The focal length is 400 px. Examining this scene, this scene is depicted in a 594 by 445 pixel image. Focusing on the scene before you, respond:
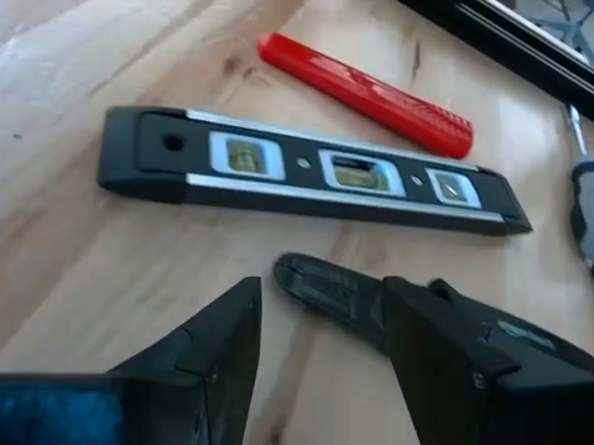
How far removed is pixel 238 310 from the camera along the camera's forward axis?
0.08 m

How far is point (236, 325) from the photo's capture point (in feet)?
0.24

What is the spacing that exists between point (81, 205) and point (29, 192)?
0.058 feet

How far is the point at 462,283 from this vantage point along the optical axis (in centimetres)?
19.9

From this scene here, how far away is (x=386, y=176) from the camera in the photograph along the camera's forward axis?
0.659ft

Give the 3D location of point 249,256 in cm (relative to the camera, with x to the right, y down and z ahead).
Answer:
(-1.9, 1.4, 16.1)

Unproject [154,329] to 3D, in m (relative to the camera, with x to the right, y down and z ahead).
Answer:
(-0.047, 0.035, 0.131)

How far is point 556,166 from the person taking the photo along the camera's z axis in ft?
1.02

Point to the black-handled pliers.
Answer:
(344, 291)

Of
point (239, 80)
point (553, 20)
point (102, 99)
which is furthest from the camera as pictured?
point (553, 20)

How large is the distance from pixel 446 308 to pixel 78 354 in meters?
0.11

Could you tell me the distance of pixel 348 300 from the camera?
0.16 meters

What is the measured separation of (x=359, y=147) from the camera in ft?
0.67

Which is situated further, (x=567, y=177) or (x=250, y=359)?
(x=567, y=177)

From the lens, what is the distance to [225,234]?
162 mm

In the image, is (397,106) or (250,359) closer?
(250,359)

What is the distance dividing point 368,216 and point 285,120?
0.07 m

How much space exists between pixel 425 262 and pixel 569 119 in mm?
269

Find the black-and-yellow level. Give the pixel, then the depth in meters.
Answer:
(313, 167), 0.183 meters
